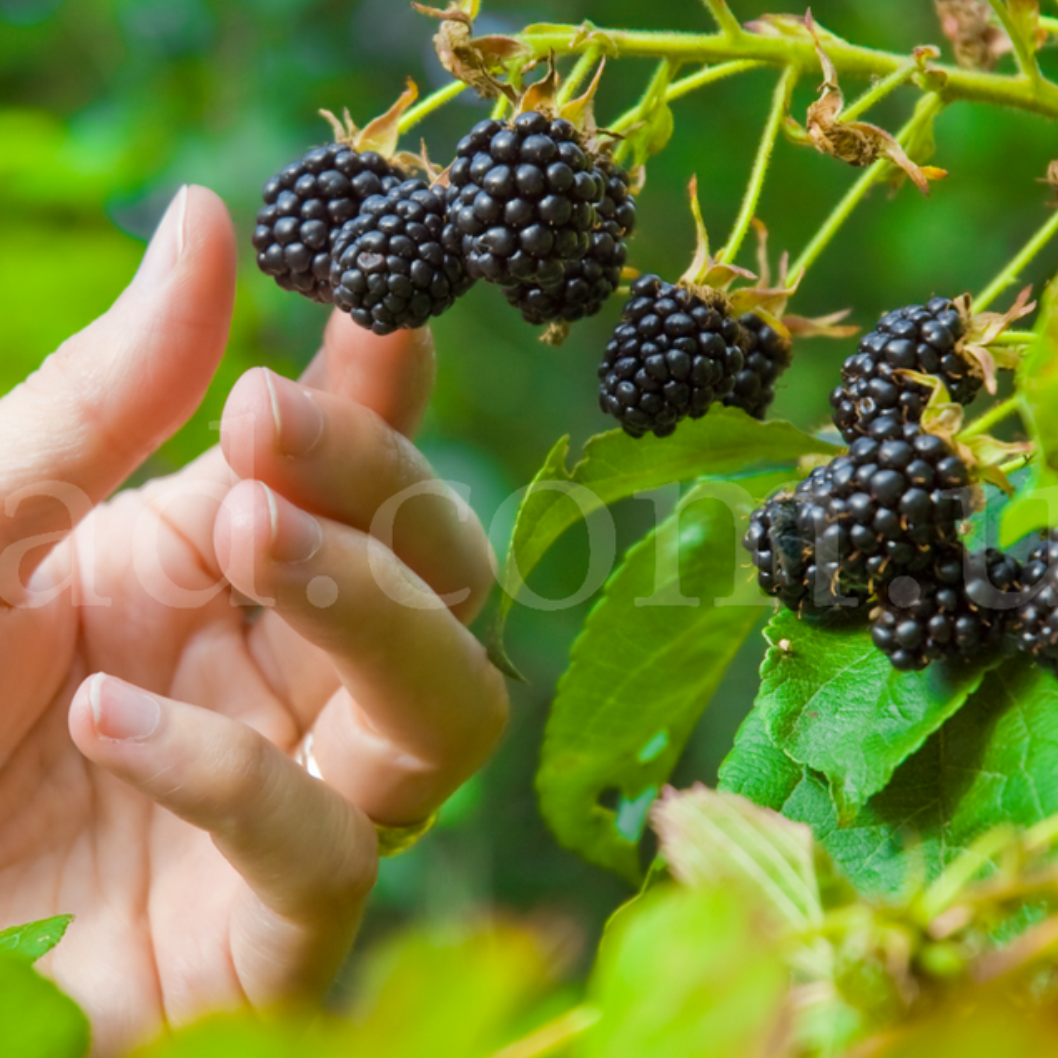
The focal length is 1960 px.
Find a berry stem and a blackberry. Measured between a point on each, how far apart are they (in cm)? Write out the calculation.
Berry stem: pixel (805, 59), depth ≈ 27.1 cm
Blackberry: pixel (526, 200), depth ≈ 28.2 cm
Offset in the image plane ≈ 4.2 cm
Depth offset = 28.2 - 27.1 = 1.1 cm
Total distance = √(offset in the image plane² + depth offset²) = √(4.2² + 1.1²) = 4.3 cm
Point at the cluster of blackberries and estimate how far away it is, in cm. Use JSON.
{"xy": [917, 529], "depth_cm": 24.4}
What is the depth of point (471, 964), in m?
0.137
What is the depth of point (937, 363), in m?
0.262
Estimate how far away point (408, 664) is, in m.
0.397
